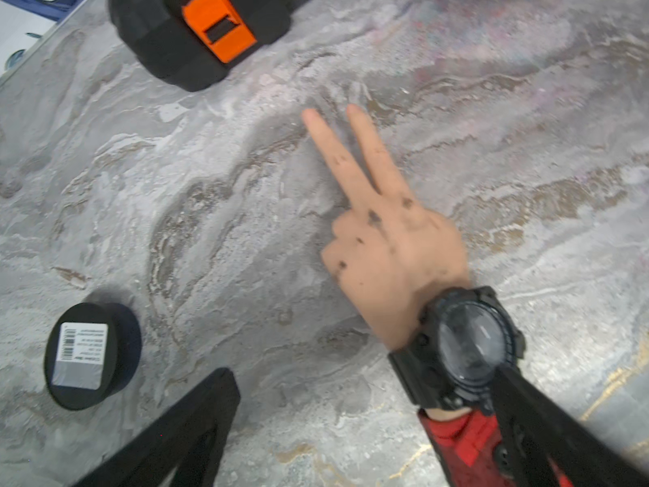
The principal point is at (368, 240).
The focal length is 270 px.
Question: hey, could you tell me where the flat black disc is compared to the gripper's fingertips? i'd like x, y, z in inches, with the camera's axes being x right, y down, z forward.
Answer: -9.2, 2.0, 5.3

Question: hey, could you tell me where the watch is compared to the gripper's fingertips? i'd like x, y, z in inches, with the camera's axes being x right, y down, z forward.
Answer: 2.0, 0.1, 1.4

